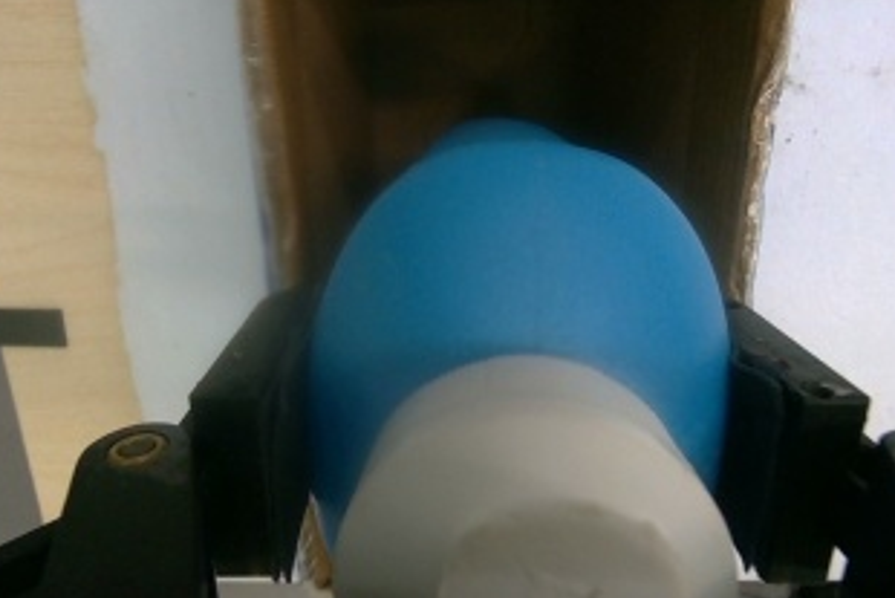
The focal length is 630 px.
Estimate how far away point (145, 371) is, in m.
0.33
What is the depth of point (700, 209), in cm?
14.1
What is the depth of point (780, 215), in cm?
28.4
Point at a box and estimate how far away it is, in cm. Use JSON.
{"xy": [607, 39], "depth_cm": 22.4}
